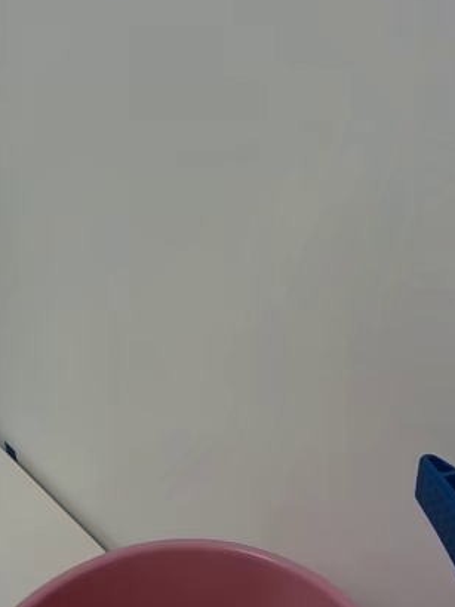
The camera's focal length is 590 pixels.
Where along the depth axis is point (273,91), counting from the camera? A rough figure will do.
27 cm
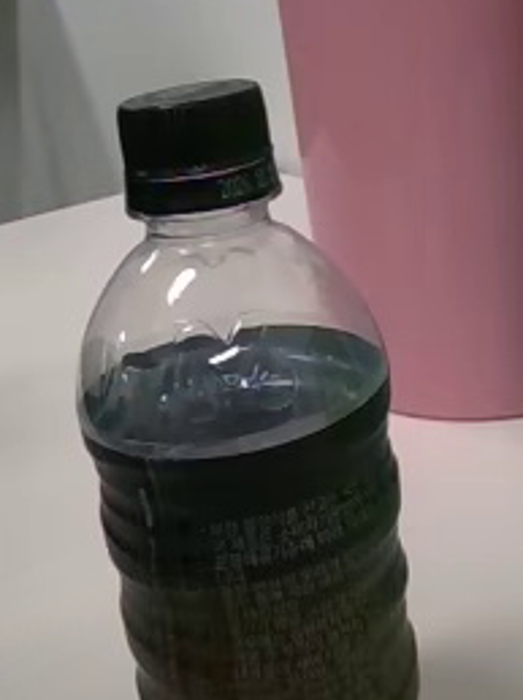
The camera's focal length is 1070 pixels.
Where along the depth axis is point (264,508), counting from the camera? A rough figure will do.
21 cm
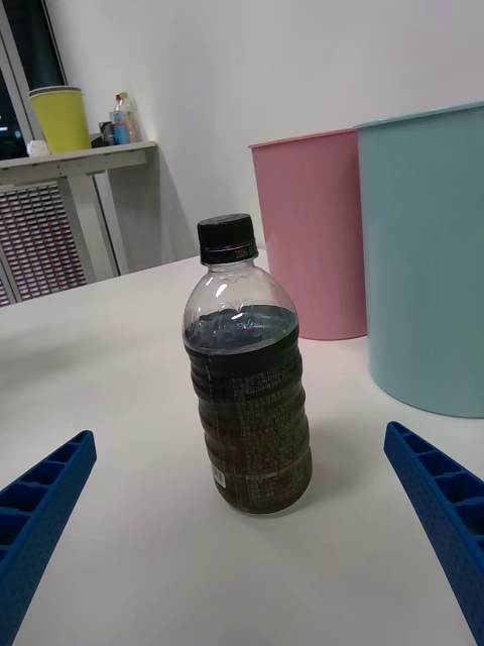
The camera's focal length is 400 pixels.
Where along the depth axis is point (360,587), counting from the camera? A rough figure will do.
20 cm
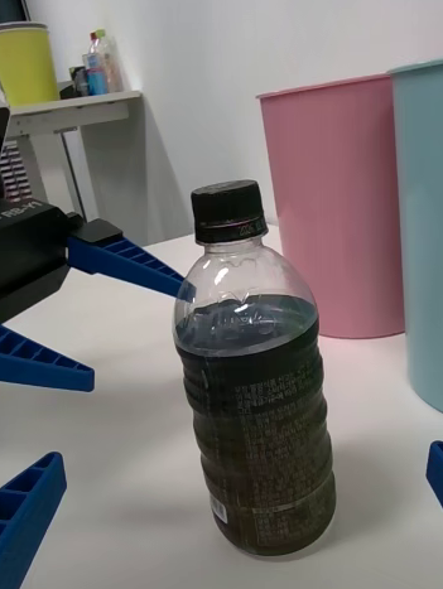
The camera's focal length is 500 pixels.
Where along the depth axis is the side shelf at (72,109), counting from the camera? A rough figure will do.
150 cm
